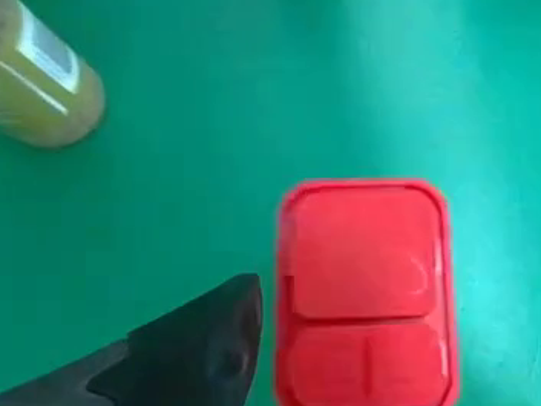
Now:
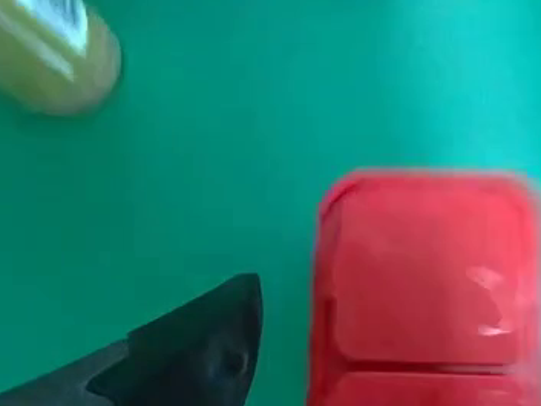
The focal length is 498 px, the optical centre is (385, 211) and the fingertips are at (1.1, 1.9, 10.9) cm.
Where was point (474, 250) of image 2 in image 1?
[400, 235]
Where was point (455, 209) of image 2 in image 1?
[385, 205]
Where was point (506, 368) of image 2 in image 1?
[422, 318]
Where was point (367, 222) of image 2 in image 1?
[317, 217]
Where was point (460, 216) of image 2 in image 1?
[388, 211]
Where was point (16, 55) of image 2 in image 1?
[17, 101]
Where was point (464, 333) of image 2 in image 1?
[391, 294]
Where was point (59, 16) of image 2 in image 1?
[55, 67]
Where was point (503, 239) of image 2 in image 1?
[422, 227]
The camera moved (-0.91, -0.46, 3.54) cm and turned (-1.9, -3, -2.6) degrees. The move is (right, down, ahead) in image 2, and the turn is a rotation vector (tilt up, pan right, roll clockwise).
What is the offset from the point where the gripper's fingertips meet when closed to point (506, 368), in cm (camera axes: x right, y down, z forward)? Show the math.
Same point in image 1: (422, 318)
Lens distortion: small
With the camera's turn undone = (422, 318) rotated by (1.9, 3, 2.6) degrees = (443, 303)
Disparity in y = 303 - 368 = -65 px
Pixels from centre = 303 - 211 = 92 px
Depth = (focal length * move down - pixels from centre * move ahead) / disparity = (498 * (-0.46) - 92 * 3.54) / (-65) = (-229.08 - 325.68) / (-65) = -554.76 / (-65) = 8.5 cm
Right of the camera = (x - centre x) * depth / focal length = (506 - 385) * 8.5 / 498 = 2.1 cm
Down from the camera = (y - centre y) * depth / focal length = (368 - 211) * 8.5 / 498 = 2.7 cm
From the fingertips = (right, down, depth) - fingertips = (2.1, 2.7, 8.5) - (1.1, 1.9, 10.9) = (1.0, 0.8, -2.4) cm
Is that point where the fingertips would close? maybe
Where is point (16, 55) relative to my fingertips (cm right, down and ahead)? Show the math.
Same point in image 1: (17, 101)
Lens distortion: small
With the camera's turn undone = (17, 101) rotated by (1.9, 3, 2.6) degrees = (59, 72)
Disparity in x = 59 - 16 = 43 px
Pixels from centre = 59 - 385 = -326 px
Depth = (focal length * move right - pixels from centre * move ahead) / disparity = (498 * (-0.91) - (-326) * 3.54) / 43 = (-453.18 - (-1154.04)) / 43 = 700.86 / 43 = 16.3 cm
Right of the camera ~ -12.3 cm
Down from the camera ~ -5.1 cm
From the fingertips = (right, down, depth) - fingertips = (-12.3, -5.1, 16.3) - (1.1, 1.9, 10.9) = (-13.4, -7.0, 5.4) cm
Is that point where the fingertips would close? no
